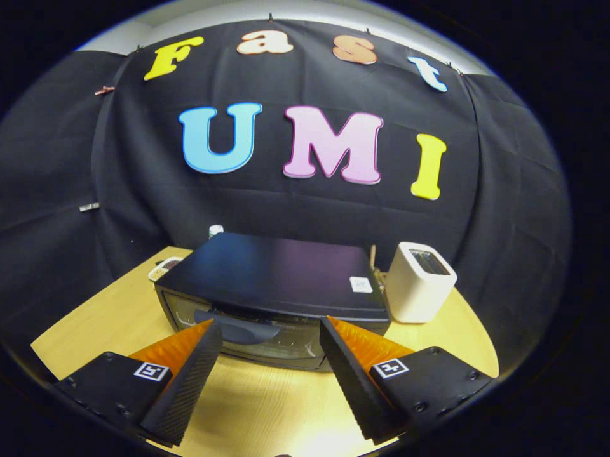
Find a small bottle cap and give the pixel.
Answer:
(216, 230)

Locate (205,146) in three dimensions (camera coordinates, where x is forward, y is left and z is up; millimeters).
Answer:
(664, 360, 364)

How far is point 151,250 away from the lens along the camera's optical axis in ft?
2.462

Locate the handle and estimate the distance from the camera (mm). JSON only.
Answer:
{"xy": [236, 328], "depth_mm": 211}

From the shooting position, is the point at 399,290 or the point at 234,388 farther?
the point at 399,290

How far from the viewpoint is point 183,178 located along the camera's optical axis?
704 mm

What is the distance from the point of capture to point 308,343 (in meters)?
0.237

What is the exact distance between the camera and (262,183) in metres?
0.727

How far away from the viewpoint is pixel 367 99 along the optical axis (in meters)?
0.630

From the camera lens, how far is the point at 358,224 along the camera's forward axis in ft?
2.584

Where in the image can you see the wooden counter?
(102, 317)

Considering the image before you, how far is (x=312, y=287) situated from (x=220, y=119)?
743 mm

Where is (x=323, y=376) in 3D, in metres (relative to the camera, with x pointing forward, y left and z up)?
(0.274, -0.046, -0.292)

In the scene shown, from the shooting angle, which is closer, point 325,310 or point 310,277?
point 325,310

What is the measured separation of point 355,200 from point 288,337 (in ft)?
2.066

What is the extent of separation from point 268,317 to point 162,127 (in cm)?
90.0

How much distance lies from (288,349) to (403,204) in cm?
73.3

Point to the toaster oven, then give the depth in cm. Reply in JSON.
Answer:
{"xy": [274, 285], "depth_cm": 26.2}

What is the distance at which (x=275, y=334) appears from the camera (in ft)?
0.716

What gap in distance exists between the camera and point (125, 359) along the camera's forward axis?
4.8 cm

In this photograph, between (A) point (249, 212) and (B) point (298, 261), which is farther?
(A) point (249, 212)

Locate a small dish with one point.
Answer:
[164, 268]

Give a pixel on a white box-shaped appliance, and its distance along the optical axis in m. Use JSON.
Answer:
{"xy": [420, 282], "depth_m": 0.390}
